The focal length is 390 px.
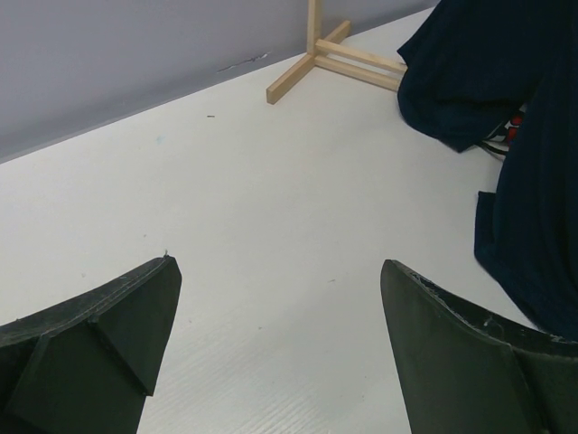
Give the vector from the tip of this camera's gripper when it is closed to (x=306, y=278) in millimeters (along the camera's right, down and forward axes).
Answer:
(23, 47, 267)

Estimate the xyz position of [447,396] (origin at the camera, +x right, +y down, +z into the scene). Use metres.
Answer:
(0.034, 0.039, 0.083)

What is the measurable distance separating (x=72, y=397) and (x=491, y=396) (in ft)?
0.26

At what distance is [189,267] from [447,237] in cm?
29.3

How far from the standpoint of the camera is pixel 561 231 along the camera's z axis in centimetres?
39.0

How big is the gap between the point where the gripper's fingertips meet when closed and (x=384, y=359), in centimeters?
25.9

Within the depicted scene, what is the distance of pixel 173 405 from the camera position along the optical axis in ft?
1.10

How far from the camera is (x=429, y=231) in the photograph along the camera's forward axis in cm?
45.5

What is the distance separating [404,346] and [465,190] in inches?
16.94

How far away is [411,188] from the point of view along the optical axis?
1.630 ft

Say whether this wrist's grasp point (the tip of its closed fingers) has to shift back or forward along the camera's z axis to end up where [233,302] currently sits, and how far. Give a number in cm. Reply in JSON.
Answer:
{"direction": "forward", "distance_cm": 25.0}

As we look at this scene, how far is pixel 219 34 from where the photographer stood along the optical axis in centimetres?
62.8

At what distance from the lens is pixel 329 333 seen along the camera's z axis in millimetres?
378

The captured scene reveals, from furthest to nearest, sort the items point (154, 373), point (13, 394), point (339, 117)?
point (339, 117)
point (154, 373)
point (13, 394)

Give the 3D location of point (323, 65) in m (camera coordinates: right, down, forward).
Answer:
(0.059, -0.257, 0.667)

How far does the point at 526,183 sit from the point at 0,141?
67.7 centimetres

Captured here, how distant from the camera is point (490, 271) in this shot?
41.9cm

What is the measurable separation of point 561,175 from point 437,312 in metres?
0.38

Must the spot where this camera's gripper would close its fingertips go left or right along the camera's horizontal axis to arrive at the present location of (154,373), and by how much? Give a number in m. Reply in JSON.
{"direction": "left", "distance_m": 0.039}

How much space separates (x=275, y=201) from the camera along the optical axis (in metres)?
0.48

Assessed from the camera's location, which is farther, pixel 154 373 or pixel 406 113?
pixel 406 113

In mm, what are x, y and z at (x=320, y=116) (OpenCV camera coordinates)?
(47, -151, 591)

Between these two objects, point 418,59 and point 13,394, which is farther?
point 418,59

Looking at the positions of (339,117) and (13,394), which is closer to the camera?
(13,394)

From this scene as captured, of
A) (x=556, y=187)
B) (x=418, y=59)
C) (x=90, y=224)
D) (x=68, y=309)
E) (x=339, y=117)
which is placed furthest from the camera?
(x=339, y=117)

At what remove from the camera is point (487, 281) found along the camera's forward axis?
41.2 centimetres

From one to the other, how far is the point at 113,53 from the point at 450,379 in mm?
614
